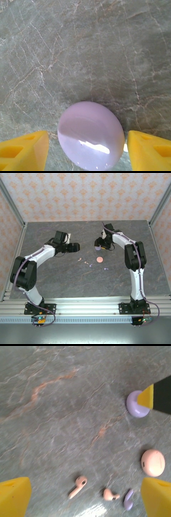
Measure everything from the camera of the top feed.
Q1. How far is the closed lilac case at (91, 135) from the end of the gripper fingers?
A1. 0.3 in

